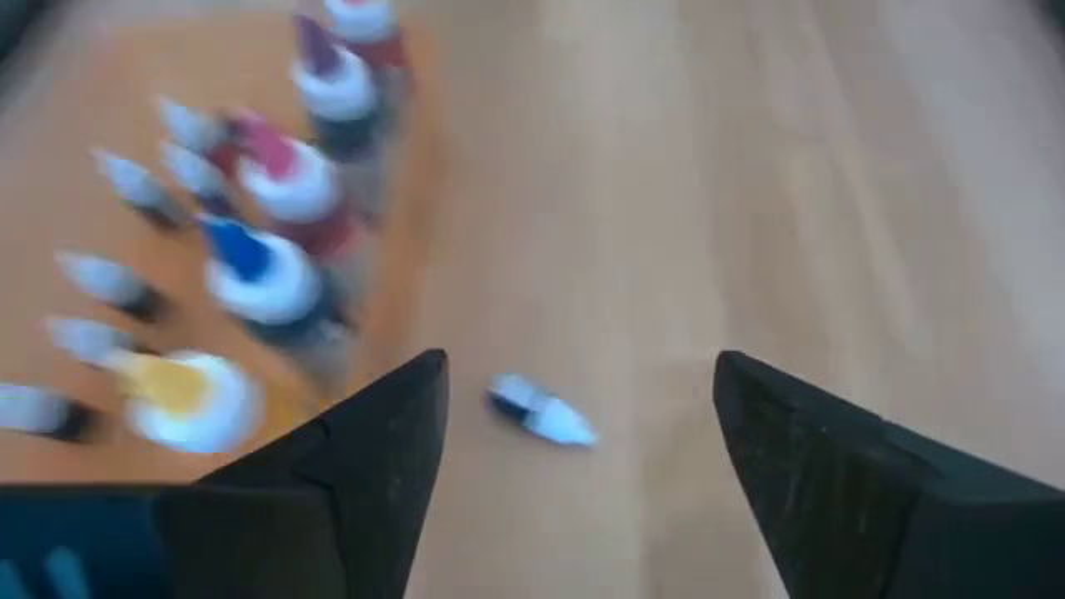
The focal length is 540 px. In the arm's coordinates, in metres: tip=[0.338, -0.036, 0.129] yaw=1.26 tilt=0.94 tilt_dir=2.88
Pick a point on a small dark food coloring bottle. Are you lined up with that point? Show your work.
Small dark food coloring bottle: at (39, 413)
Going straight down, the gripper lands at: (579, 522)
Error right in the image ≈ -0.225 m
Error up in the image ≈ 0.036 m
Image right, in the arm's axes = (cos(yaw), sin(yaw)) = (cos(1.26), sin(1.26)) = (0.306, 0.952)
Image up, in the arm's axes = (-sin(yaw), cos(yaw)) = (-0.952, 0.306)
Move = error right * image right + error up * image up = -0.225 * (0.306, 0.952) + 0.036 * (-0.952, 0.306) = (-0.103, -0.203) m
Target = tip + move = (0.338, -0.036) + (-0.103, -0.203) = (0.235, -0.239) m
Length of the move = sqrt((-0.103)^2 + (-0.203)^2) = 0.228 m
Lined up (within 0.02 m)? 0.228 >= 0.02, so no
